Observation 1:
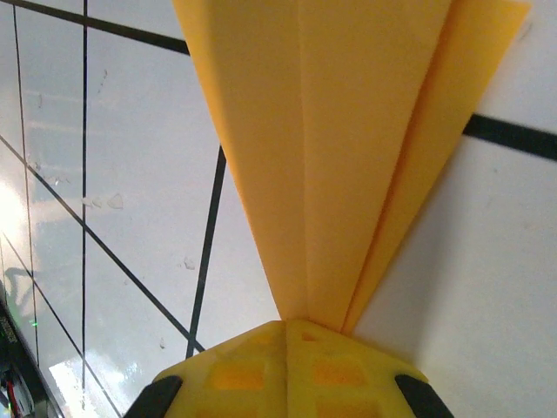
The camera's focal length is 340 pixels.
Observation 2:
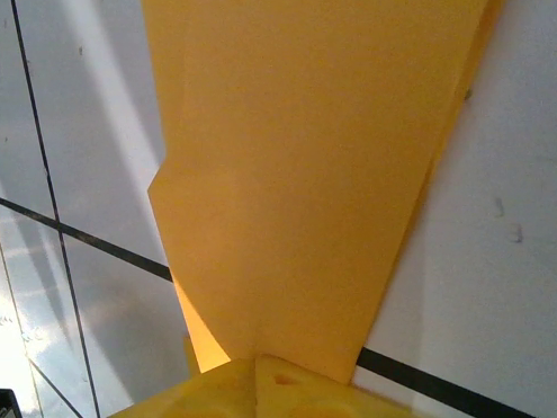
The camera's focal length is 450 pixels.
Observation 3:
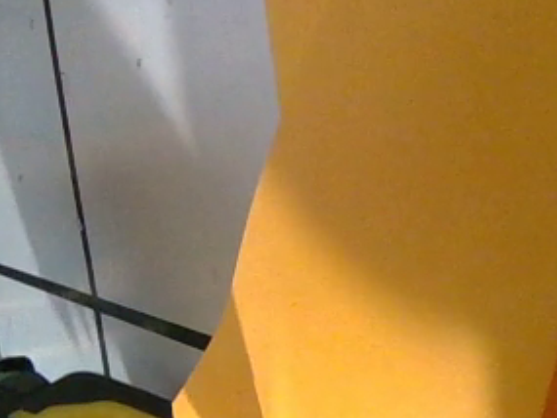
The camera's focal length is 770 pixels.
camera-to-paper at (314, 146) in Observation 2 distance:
6.8 centimetres
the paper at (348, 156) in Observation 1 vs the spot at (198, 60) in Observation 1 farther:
the spot at (198, 60) in Observation 1
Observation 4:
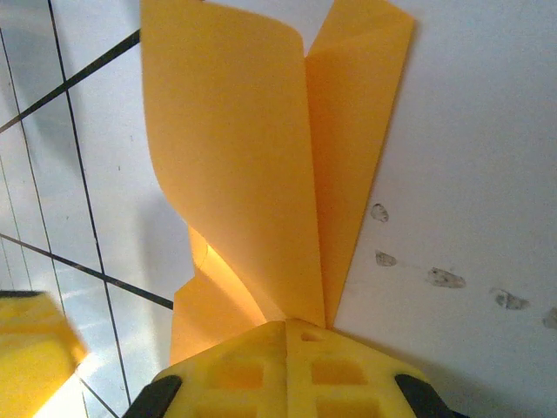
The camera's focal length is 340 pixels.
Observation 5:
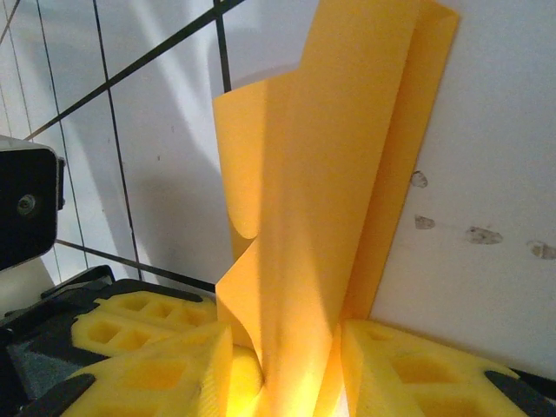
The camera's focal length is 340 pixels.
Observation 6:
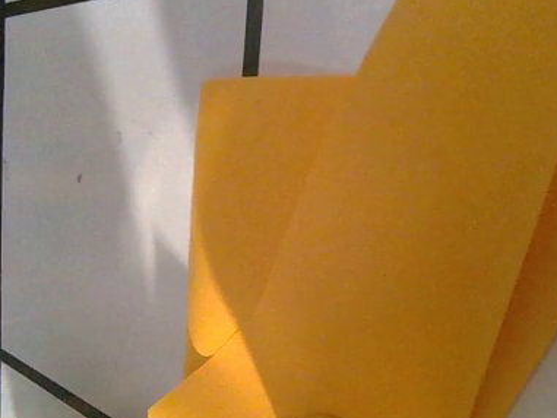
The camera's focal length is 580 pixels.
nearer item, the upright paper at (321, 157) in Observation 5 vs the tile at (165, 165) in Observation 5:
the upright paper
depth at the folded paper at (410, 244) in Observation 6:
7.0 centimetres
